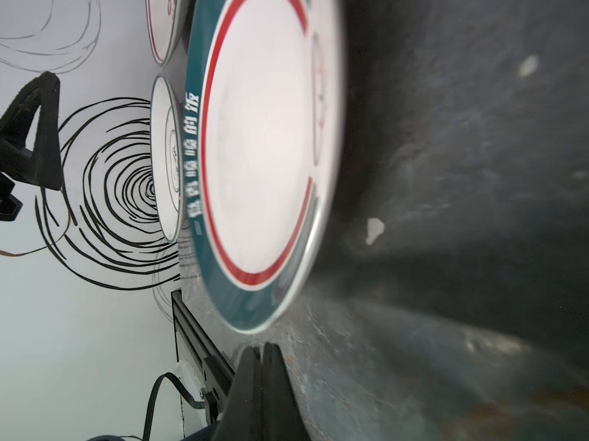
### Please state the horizontal and vertical adjustment that aligns the gripper's axis with the plate at column 264, row 85. Give it in millimeters.
Adjust 1 mm to the right and 85 mm up.

### Report the distance the plate at column 264, row 85 lies ahead of the fingertips along the gripper's heading. Give it in millimeters.
81 mm more.

